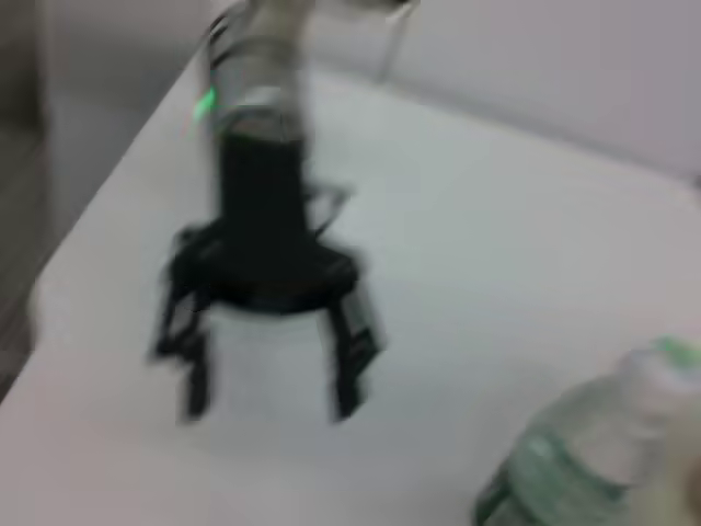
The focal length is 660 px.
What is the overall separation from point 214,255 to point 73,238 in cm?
21.2

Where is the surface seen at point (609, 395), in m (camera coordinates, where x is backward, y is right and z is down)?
(-0.297, 0.112, 0.058)

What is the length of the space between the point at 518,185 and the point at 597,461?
40.4 centimetres

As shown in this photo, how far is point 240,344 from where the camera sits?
0.444 m

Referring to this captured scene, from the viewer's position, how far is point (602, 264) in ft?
2.005

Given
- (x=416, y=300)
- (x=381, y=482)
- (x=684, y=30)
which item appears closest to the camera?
(x=381, y=482)

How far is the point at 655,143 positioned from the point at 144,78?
0.620 meters

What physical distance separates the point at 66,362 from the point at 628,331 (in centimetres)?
42.8

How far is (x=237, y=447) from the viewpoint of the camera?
391 millimetres

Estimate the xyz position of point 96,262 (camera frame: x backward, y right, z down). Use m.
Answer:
(-0.461, -0.180, -0.002)

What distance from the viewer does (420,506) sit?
1.292ft

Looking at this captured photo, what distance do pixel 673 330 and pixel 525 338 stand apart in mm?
148

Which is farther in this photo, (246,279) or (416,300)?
(416,300)

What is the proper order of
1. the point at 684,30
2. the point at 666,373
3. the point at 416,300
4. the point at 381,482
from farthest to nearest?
the point at 684,30 → the point at 416,300 → the point at 381,482 → the point at 666,373

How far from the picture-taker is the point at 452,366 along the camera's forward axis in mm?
479

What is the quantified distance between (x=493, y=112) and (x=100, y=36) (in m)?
0.479

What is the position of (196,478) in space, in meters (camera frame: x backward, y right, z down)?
(-0.373, -0.090, 0.119)

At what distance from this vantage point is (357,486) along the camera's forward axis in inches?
15.51

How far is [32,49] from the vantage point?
194.3cm

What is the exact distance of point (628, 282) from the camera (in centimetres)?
60.2

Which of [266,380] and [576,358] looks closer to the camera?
[266,380]

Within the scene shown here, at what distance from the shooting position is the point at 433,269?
0.546 m

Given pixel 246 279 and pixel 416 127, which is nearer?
pixel 246 279
